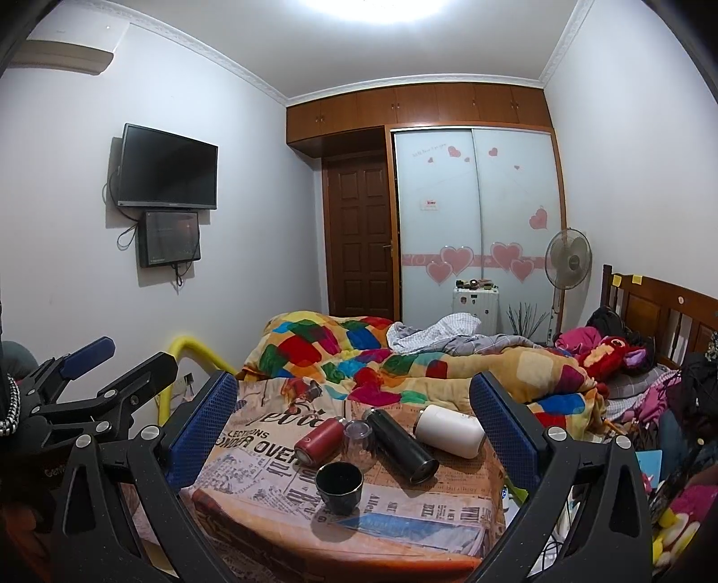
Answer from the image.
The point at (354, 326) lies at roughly 5 feet from the camera.
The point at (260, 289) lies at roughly 7 feet from the camera.
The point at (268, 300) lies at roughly 8 feet from the camera.
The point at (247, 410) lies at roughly 3 feet from the camera.
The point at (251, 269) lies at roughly 7 feet from the camera.
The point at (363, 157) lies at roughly 9 feet from the camera.
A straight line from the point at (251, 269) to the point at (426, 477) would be 6 feet long.
